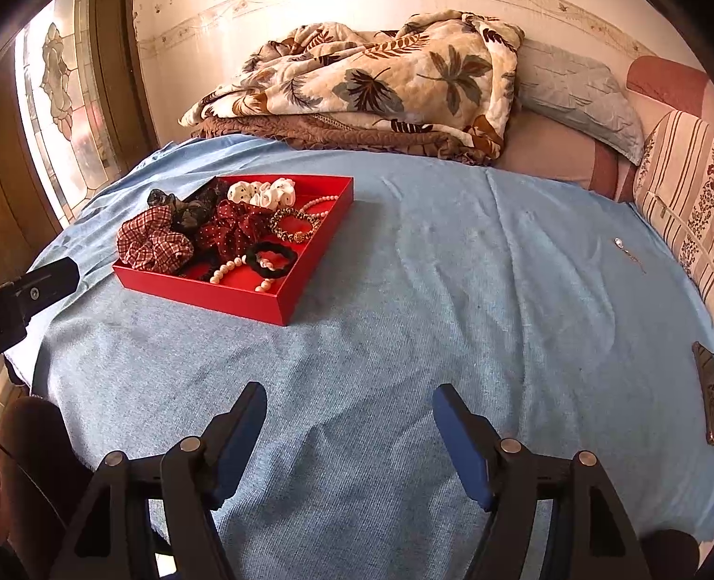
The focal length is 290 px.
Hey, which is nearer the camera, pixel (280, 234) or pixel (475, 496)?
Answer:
pixel (475, 496)
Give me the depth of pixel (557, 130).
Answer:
0.458 m
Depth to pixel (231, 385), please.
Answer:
0.187 m
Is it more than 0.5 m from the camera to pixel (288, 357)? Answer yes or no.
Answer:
no
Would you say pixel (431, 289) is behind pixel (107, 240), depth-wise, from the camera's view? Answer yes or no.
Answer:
no
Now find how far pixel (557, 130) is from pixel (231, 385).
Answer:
0.752 m
